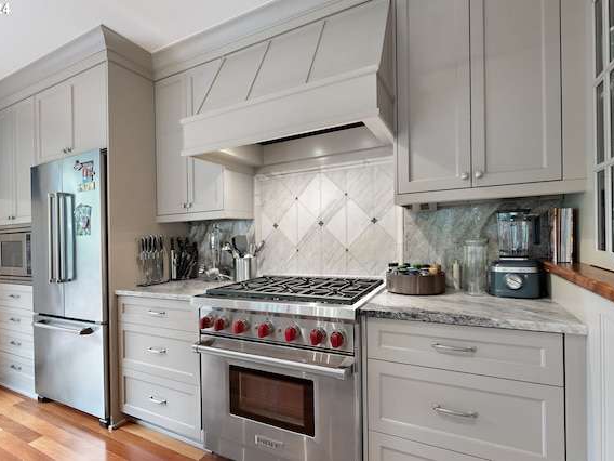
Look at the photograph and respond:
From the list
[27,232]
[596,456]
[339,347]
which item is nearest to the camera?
[596,456]

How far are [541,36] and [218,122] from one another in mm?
1660

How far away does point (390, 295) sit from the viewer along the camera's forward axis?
1720 millimetres

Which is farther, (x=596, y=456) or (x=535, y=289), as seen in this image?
(x=535, y=289)

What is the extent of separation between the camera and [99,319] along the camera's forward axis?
89.1 inches

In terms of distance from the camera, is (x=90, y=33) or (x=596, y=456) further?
(x=90, y=33)

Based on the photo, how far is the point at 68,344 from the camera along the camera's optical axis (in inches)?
95.0

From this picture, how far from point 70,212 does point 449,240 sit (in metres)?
2.63

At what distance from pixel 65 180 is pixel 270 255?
5.34 ft

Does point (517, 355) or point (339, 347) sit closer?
point (517, 355)

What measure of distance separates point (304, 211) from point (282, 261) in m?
0.42

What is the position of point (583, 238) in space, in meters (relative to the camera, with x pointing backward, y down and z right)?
(-1.47, 0.04, 1.23)

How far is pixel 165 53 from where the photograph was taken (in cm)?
249

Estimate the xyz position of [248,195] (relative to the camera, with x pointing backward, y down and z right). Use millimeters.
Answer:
(-2576, -275, -460)

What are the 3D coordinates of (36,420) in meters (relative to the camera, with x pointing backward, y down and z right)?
(-2.40, 1.38, -1.98)

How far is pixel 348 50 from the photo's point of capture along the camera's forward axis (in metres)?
1.77

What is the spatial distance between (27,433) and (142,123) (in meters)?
2.30

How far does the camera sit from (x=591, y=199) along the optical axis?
137cm

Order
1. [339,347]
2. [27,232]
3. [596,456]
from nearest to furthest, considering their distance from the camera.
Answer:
[596,456] < [339,347] < [27,232]

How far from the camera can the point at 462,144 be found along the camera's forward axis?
64.2 inches

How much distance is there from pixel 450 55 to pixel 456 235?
0.97 meters

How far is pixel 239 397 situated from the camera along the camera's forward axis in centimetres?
179

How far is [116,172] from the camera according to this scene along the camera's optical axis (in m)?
2.33
